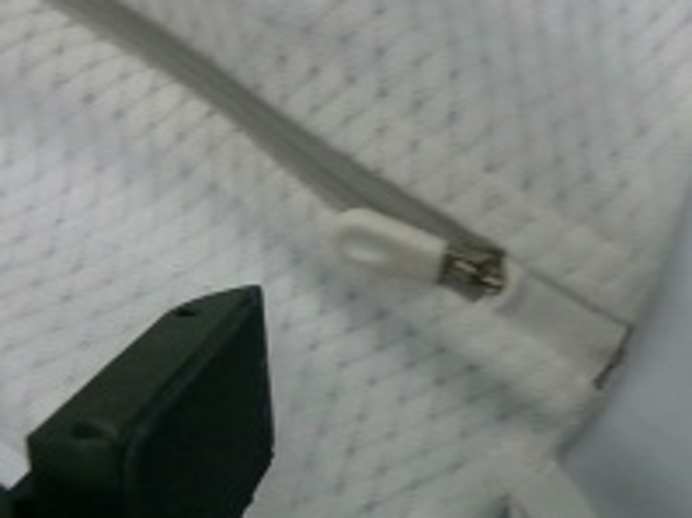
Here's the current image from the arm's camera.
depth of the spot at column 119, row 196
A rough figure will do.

18 cm

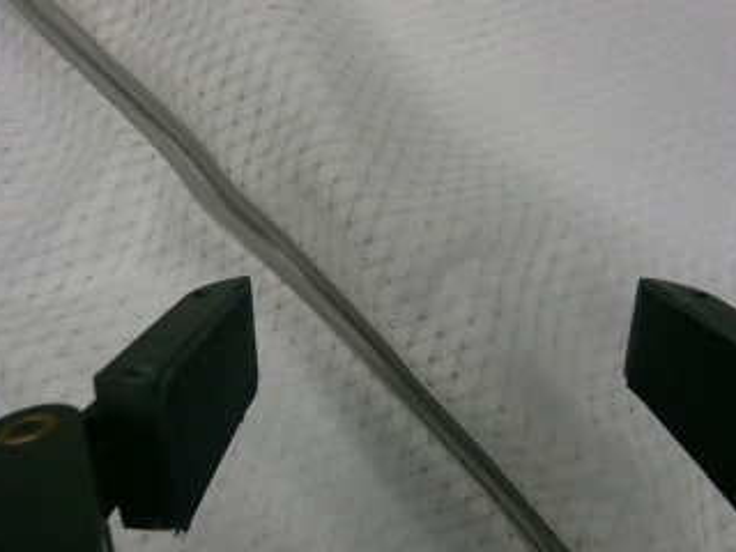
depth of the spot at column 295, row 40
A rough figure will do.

16 cm

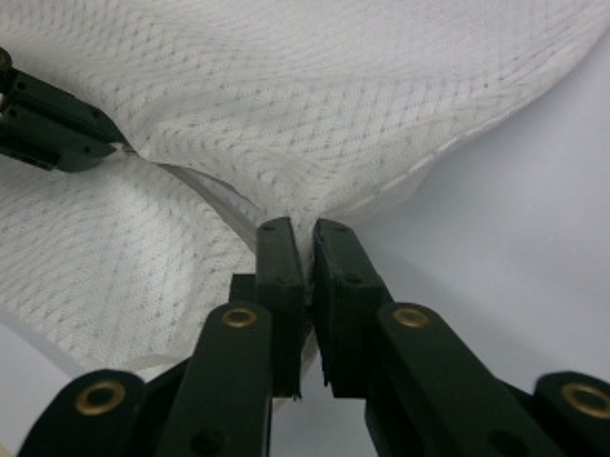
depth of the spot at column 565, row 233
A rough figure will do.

17 cm

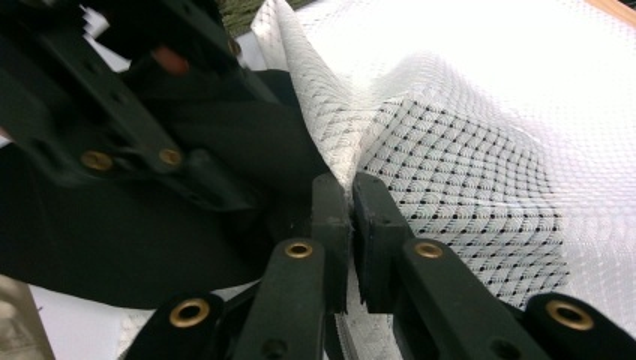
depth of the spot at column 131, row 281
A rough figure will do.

18 cm

